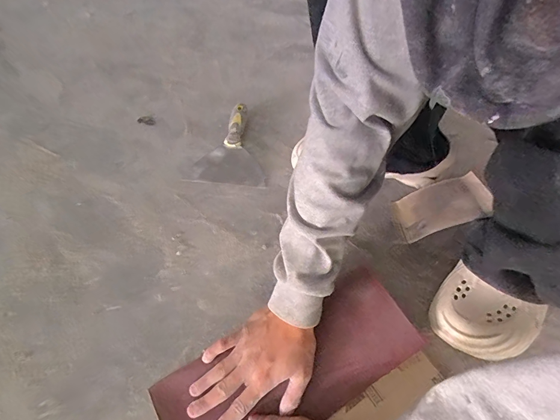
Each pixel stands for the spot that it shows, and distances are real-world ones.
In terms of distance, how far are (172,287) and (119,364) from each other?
0.111 metres

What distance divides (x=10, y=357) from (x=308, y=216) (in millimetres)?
407

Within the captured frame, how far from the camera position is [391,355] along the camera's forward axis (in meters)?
0.401

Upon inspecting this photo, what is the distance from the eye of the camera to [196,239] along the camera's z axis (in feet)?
1.717

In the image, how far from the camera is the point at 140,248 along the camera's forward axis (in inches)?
19.93

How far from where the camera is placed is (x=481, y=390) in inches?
9.63

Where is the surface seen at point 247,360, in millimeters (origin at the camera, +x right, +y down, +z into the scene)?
(-37, 170, 382)

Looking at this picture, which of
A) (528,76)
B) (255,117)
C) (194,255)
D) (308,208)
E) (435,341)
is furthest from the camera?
(255,117)

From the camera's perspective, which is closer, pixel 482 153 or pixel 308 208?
pixel 308 208

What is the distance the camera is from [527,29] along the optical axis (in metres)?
0.175

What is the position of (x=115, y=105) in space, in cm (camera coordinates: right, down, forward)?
(-33.4, -21.1, 67.9)

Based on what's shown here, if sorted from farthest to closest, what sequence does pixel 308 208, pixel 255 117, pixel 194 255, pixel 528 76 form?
1. pixel 255 117
2. pixel 194 255
3. pixel 308 208
4. pixel 528 76

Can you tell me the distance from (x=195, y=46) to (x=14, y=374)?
73.9cm

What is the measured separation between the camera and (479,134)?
2.215ft

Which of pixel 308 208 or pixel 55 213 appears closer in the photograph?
pixel 308 208

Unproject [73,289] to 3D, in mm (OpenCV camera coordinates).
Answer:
(-288, 111, 465)

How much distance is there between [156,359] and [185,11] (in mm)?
877

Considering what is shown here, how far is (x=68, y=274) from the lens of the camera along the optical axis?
1.564ft

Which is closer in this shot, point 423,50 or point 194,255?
point 423,50

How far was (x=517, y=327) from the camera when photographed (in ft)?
1.367

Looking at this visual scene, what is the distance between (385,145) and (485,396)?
21.7 centimetres

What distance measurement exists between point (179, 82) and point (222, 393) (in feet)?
2.068

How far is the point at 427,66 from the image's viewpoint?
0.740 feet
